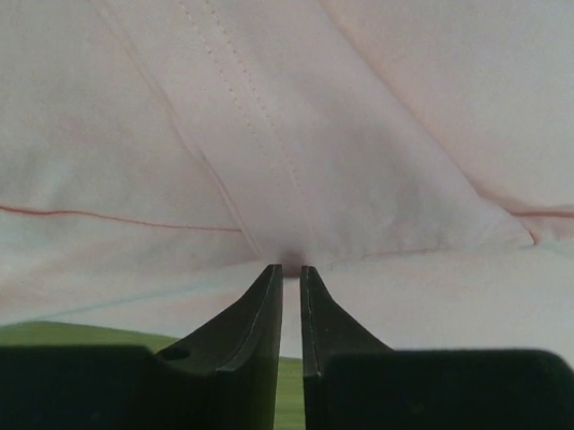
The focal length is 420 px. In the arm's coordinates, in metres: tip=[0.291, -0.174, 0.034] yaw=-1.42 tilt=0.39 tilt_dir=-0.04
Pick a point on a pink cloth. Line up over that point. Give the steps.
Pink cloth: pixel (421, 131)
Where the gripper would land: (289, 253)
Gap right in the picture ≈ 0.045 m
Gap up in the picture ≈ 0.047 m
Picture right, in the arm's axes = (cos(yaw), sin(yaw)) = (cos(-1.42), sin(-1.42)) = (0.150, -0.989)
Picture up, in the arm's axes = (-sin(yaw), cos(yaw)) = (0.989, 0.150)
Move = gap right · picture right + gap up · picture up = 0.045 · (0.150, -0.989) + 0.047 · (0.989, 0.150) = (0.053, -0.037) m
Goal = tip + move = (0.291, -0.174) + (0.053, -0.037) = (0.344, -0.211) m
Length of the move = √(0.053² + (-0.037)²) = 0.065 m
Lined up before the move (within 0.02 m)? 0.065 ≥ 0.02, so no
